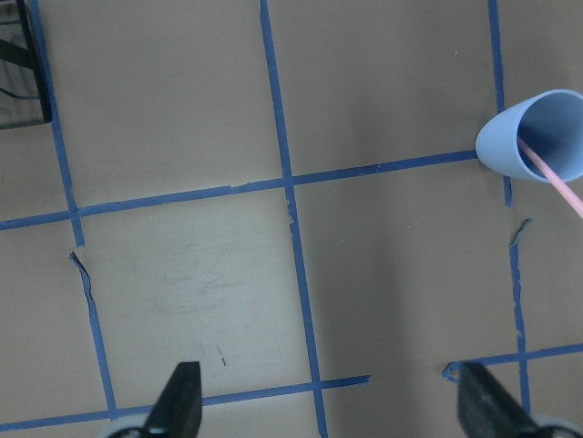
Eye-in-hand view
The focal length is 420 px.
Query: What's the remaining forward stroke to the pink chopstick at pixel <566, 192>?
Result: 0.196 meters more.
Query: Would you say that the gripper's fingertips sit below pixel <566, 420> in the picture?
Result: No.
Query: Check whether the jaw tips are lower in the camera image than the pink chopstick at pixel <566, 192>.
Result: Yes.
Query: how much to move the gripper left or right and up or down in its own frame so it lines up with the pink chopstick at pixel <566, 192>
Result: Go 0.214 meters right and 0.061 meters up.
